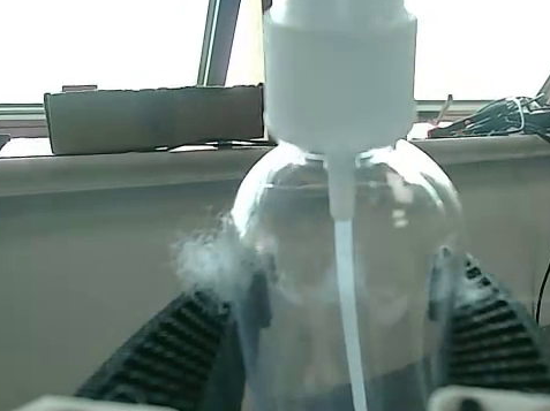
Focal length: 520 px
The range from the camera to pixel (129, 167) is 44 cm.
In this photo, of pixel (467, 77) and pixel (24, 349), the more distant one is pixel (467, 77).
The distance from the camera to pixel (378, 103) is 8 cm.
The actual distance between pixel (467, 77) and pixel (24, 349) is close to 79 cm.
